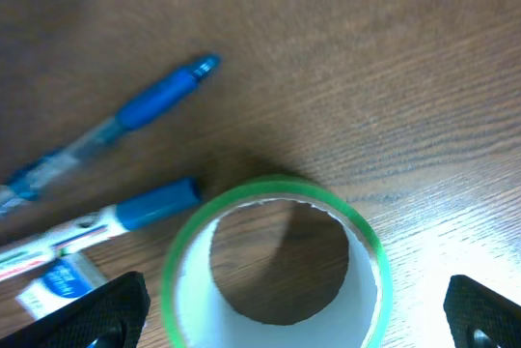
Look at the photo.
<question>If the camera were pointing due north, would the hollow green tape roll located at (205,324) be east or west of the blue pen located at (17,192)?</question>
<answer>East</answer>
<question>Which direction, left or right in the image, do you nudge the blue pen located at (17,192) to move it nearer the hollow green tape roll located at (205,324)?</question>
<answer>Right</answer>
